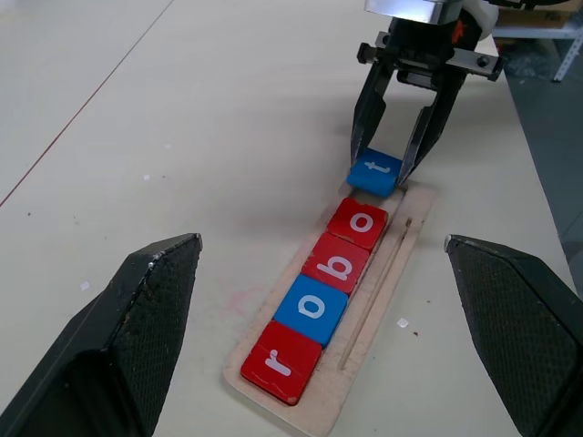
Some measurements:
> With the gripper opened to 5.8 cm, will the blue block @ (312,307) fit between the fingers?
yes
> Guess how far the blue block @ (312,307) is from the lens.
around 18.6 cm
